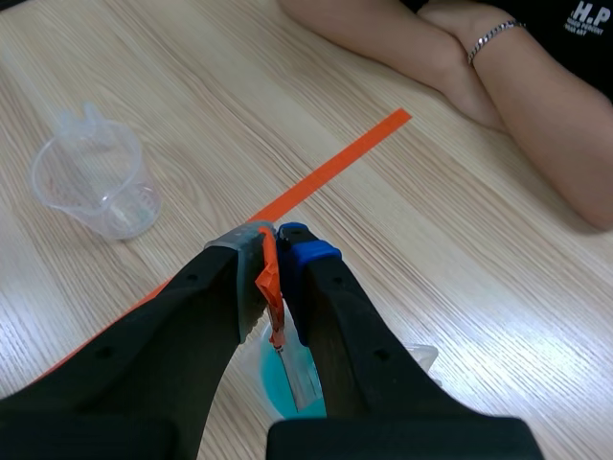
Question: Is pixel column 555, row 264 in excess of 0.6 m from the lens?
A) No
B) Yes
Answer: A

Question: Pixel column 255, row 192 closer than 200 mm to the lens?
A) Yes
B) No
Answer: B

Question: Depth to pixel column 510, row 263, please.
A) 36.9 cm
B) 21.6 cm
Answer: A

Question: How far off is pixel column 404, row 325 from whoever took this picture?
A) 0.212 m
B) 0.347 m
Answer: B

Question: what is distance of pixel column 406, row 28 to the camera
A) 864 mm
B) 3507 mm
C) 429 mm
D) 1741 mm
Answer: C

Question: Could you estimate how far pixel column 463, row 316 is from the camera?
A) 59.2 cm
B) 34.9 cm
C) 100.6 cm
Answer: B

